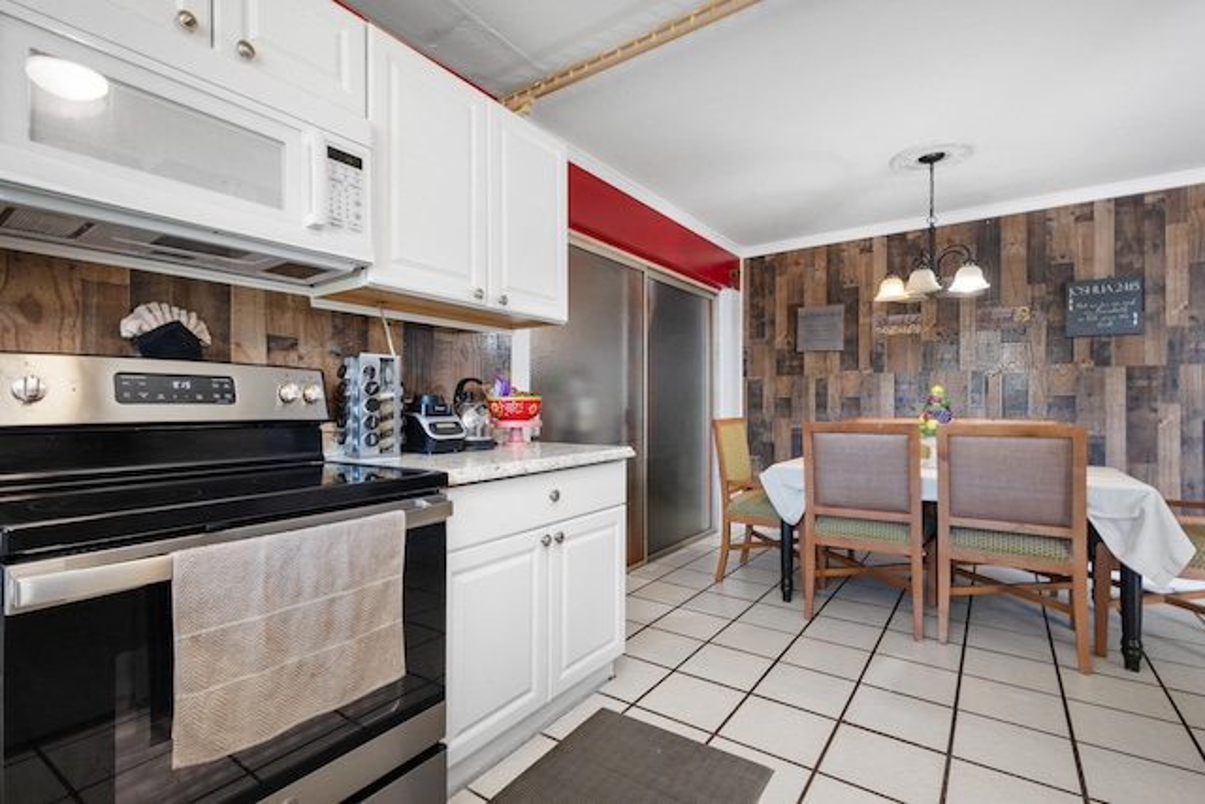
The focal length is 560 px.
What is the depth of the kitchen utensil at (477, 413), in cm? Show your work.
Edges: (465, 377), (479, 450)
Actual span ≈ 28.3 cm
Apparent span = √((479 - 465)² + (450 - 377)²) = 74 px
Depth = focal length · actual span / apparent span = 560 · 28.3 / 74 = 214.2 cm
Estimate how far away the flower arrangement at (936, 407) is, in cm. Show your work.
Edges: (934, 385), (934, 436)
Actual span ≈ 28.9 cm
Apparent span = 436 - 385 = 51 px
Depth = focal length · actual span / apparent span = 560 · 28.9 / 51 = 317.3 cm
